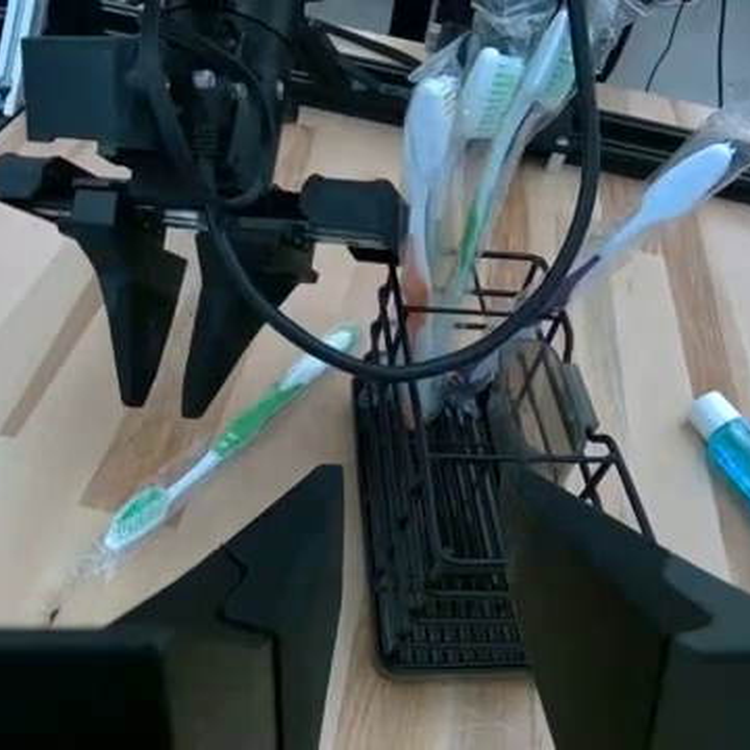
How far should you strafe to line up with the toothbrush seen at <146, 509> (centimeters)? No need to be exact.
Left: 11 cm.
Lateral offset direction of the holder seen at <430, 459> relative to the TCP: left or right?
Right.
how far in front of the tool tip is the holder, along the approach
Measure in centimeters. No need to be exact.
~14 cm.
What is the forward (approach-axis) distance from the jaw tips to the toothbrush seen at <146, 509> (centimeters)? No need to be exact.
~17 cm.
